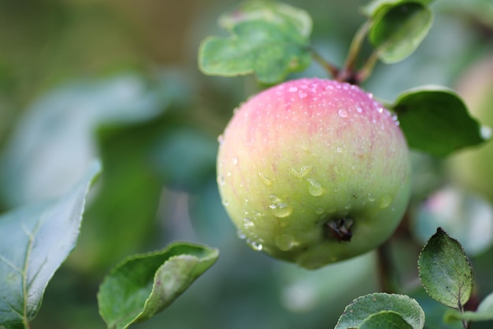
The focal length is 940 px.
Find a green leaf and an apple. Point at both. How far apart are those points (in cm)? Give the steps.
Green leaf: pixel (437, 120), depth: about 33.5 cm
Apple: pixel (314, 172), depth: about 28.9 cm
Difference across the image: about 5.1 cm
Depth difference = 33.5 - 28.9 = 4.6 cm
Distance = sqrt(difference across the image^2 + depth difference^2) = sqrt(5.1^2 + 4.6^2) = 6.9 cm
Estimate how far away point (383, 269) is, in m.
0.364
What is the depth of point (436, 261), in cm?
28.2
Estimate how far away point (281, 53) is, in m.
0.333
